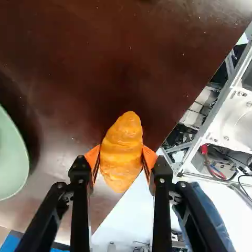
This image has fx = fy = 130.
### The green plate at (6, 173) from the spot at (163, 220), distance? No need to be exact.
About 26 centimeters apart.

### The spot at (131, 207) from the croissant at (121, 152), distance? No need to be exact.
About 153 centimeters apart.

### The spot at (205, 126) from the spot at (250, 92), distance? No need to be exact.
About 15 centimeters apart.

